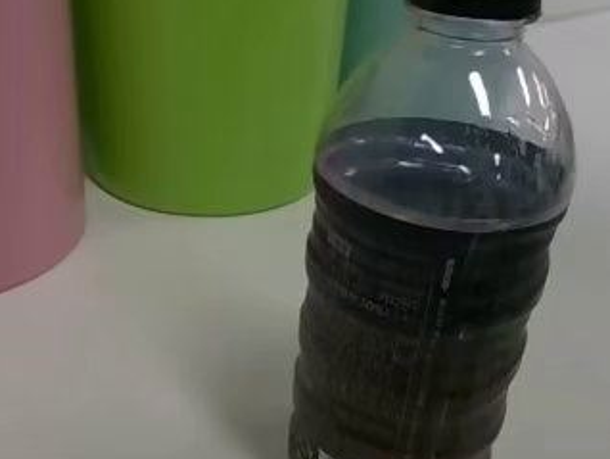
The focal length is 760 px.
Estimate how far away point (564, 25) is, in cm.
77.5
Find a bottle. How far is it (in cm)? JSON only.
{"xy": [442, 191], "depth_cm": 17.6}
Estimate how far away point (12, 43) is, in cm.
30.3
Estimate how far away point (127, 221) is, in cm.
41.3
